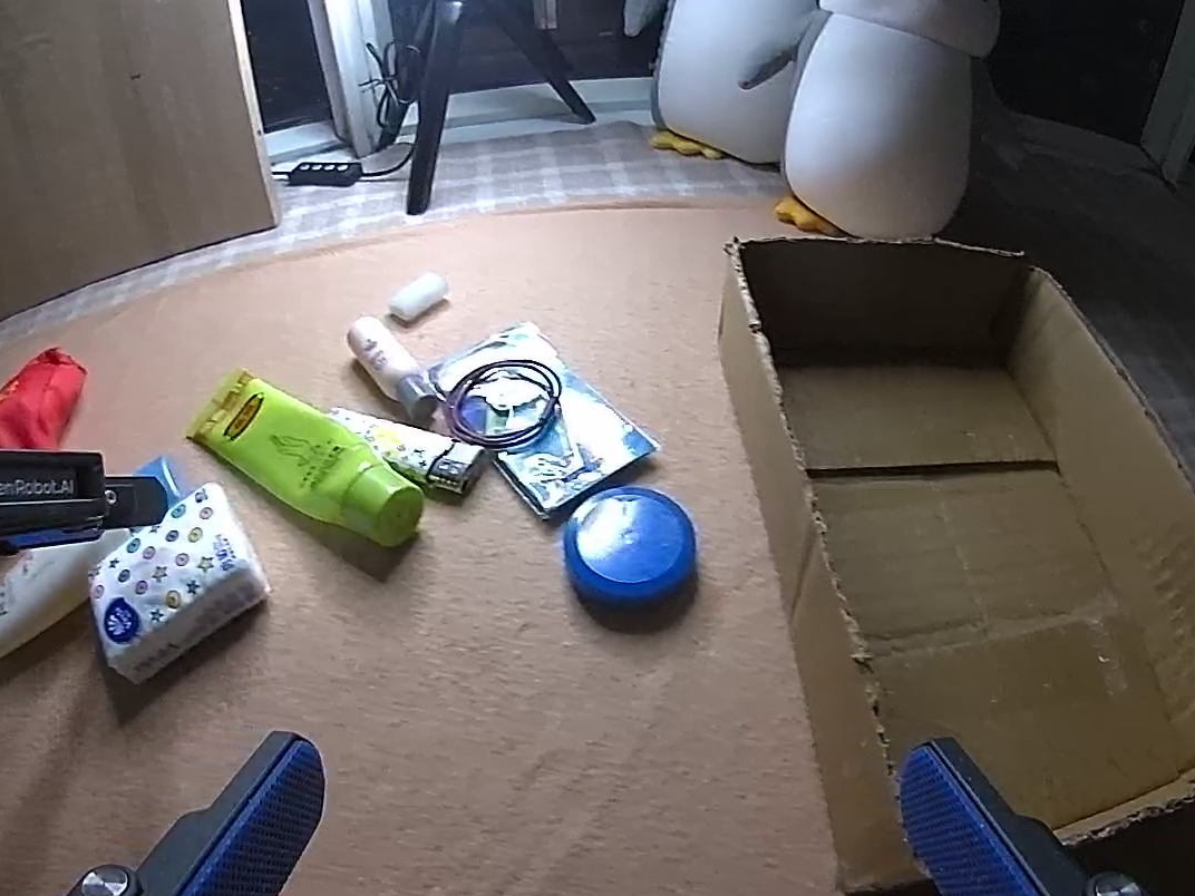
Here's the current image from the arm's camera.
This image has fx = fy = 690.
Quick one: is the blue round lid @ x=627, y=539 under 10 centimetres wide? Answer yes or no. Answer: Yes
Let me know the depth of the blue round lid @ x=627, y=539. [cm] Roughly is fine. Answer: 26 centimetres
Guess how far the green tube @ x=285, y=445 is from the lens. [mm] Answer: 289 millimetres
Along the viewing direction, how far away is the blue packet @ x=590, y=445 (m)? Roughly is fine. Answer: 0.29 metres
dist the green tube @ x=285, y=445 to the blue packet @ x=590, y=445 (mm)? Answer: 140 millimetres
